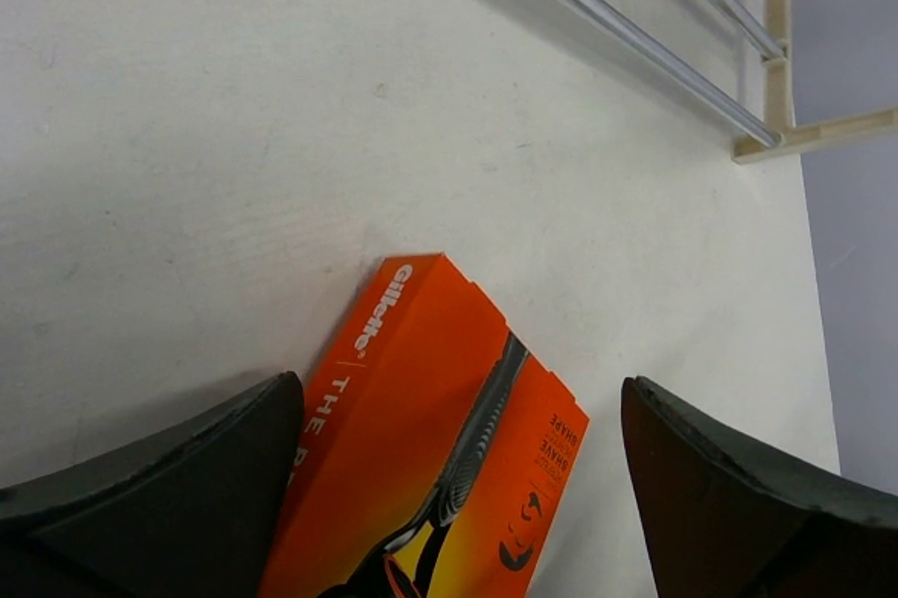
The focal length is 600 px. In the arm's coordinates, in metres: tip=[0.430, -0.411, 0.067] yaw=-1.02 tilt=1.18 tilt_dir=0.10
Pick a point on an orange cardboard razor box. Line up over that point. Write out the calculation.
Orange cardboard razor box: pixel (442, 438)
Where the gripper would land: (423, 384)
Error right in the picture ≈ 0.009 m
Error up in the picture ≈ -0.015 m
Picture right, in the arm's axes = (cos(yaw), sin(yaw)) = (cos(-1.02), sin(-1.02)) = (0.523, -0.852)
Picture up, in the arm's axes = (-sin(yaw), cos(yaw)) = (0.852, 0.523)
Move = error right × picture right + error up × picture up = 0.009 × (0.523, -0.852) + (-0.015) × (0.852, 0.523) = (-0.008, -0.016) m
Target = tip + move = (0.430, -0.411) + (-0.008, -0.016) = (0.422, -0.427) m
Length of the move = √((-0.008)² + (-0.016)²) = 0.018 m
Lined up before moving (within 0.02 m)? 0.018 < 0.02, so yes
